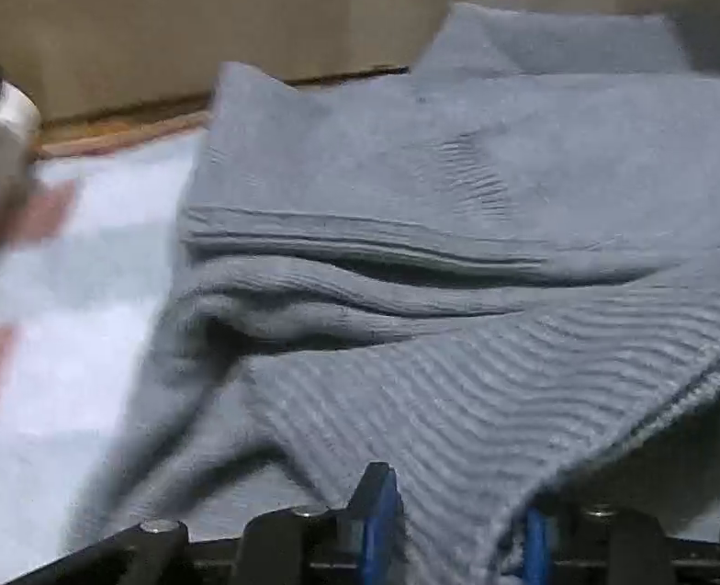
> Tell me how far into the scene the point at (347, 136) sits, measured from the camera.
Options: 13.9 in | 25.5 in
13.9 in
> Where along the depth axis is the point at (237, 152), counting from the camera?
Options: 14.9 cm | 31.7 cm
31.7 cm
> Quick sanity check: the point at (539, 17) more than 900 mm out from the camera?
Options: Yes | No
No
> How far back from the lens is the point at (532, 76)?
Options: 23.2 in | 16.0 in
16.0 in
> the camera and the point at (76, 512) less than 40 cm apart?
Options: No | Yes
Yes
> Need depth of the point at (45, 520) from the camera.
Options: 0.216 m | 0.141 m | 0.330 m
0.216 m
